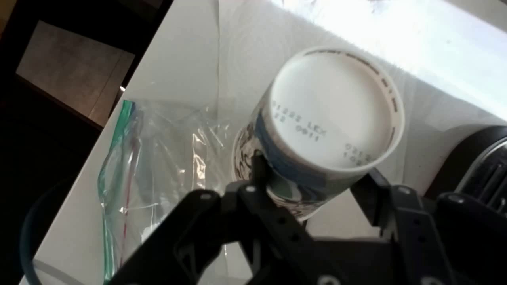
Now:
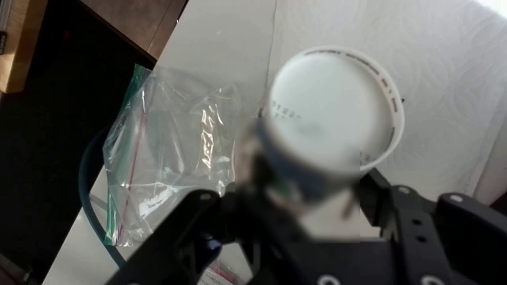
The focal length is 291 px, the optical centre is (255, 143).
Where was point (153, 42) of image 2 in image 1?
[95, 108]
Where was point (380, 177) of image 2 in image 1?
on the gripper
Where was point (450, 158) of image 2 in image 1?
hidden
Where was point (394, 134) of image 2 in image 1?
moved
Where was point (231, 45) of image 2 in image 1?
[182, 94]
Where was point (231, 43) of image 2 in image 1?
[182, 93]
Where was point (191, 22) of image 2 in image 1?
[145, 77]
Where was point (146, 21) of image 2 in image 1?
[87, 88]
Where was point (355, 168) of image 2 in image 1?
moved
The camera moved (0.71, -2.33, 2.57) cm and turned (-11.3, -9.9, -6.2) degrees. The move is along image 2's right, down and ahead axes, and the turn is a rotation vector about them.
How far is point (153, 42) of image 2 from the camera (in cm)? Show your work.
In image 1: (95, 108)
Lens distortion: small
Corrected for the turn = (95, 108) rotated by (11.3, 9.9, 6.2) degrees = (157, 38)
Shift in x = 157 - 153 = 4 px, too small to triangulate
Estimated depth ≈ 116.7 cm
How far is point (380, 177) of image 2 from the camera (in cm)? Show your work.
In image 1: it moves with the camera, so can't triangulate
Estimated depth ≈ 13.8 cm
